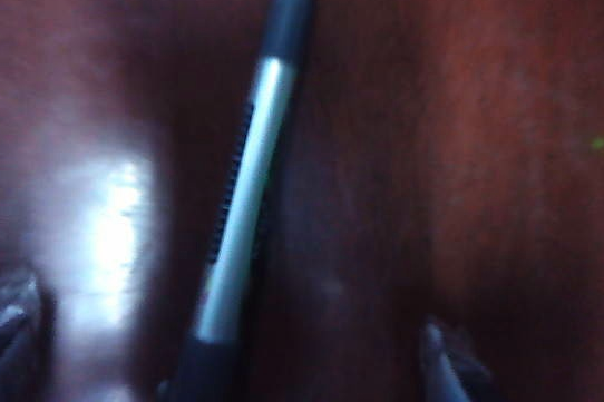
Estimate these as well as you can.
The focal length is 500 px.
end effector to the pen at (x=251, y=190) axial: 0.018 m.
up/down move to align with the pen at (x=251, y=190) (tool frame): Up: 0.021 m.
